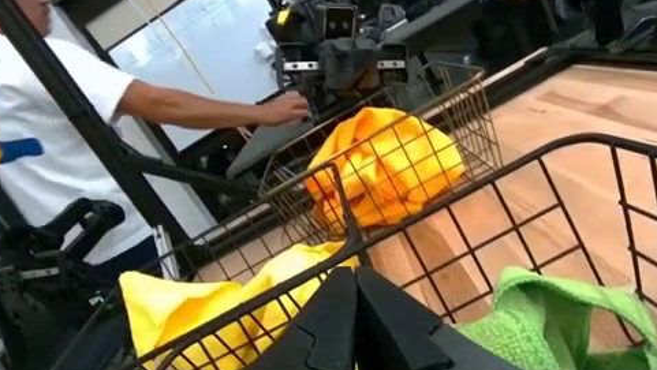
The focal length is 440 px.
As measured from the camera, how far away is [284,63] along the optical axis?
55.6cm

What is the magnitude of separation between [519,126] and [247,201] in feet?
1.540

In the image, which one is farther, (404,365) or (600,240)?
(600,240)

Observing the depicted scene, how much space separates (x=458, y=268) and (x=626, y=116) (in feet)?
0.892

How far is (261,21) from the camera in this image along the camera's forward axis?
135.58 inches

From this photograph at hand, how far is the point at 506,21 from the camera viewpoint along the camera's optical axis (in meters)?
2.580

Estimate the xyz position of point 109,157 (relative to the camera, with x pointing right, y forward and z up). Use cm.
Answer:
(-37.4, 75.2, 4.6)

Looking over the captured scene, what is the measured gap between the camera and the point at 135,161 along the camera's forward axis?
2.510 ft

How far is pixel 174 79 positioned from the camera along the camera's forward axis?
138.75 inches

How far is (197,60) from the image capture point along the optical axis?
349.8cm

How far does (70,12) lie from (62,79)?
11.346ft

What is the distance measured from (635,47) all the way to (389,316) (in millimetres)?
709

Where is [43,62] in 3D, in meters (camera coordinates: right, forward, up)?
(-0.448, 0.692, 0.192)

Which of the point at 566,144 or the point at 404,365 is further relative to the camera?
the point at 566,144

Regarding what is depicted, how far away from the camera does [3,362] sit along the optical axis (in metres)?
1.559

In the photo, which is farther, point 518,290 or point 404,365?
point 518,290

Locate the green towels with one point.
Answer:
(553, 324)

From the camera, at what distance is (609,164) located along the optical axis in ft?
1.431
